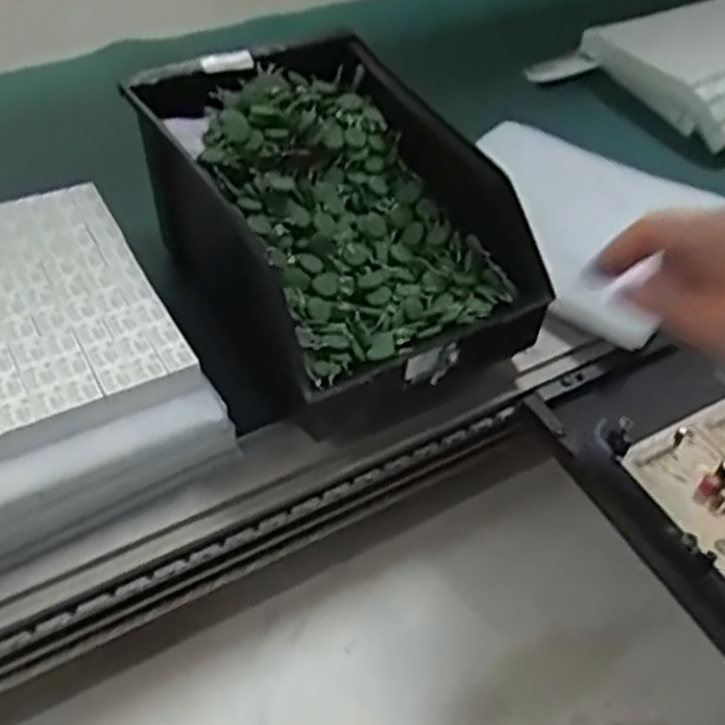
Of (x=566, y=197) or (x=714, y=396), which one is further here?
(x=566, y=197)

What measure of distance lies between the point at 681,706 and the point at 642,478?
0.14 metres

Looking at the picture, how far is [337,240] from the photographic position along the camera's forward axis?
47.4cm

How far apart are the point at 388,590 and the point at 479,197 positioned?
239mm

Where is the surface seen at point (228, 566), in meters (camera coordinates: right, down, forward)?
(-0.070, 0.108, 0.437)

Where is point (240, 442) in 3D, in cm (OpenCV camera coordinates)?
(-6.5, 4.3, 44.3)

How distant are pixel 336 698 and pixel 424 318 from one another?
0.22 metres

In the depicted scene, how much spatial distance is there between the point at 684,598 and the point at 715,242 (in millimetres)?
173

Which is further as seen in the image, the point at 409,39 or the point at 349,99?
the point at 409,39

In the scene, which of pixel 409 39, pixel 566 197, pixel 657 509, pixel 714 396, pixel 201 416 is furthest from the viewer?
pixel 409 39

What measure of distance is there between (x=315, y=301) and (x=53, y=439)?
5.90 inches

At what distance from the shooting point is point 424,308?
453 millimetres

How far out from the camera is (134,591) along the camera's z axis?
15.95 inches

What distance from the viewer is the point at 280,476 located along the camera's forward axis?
0.45 m

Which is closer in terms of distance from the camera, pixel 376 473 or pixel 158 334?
pixel 158 334

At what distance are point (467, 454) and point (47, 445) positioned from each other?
0.783 feet

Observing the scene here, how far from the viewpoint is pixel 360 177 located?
0.49 meters

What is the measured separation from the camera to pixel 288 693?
464 mm

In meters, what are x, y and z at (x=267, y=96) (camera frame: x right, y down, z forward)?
(-0.055, -0.154, 0.479)

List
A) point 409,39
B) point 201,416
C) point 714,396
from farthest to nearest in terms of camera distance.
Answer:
1. point 409,39
2. point 714,396
3. point 201,416

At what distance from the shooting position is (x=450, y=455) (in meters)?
0.48

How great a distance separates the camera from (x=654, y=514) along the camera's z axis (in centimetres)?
44.4

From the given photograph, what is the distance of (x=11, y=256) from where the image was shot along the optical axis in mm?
447
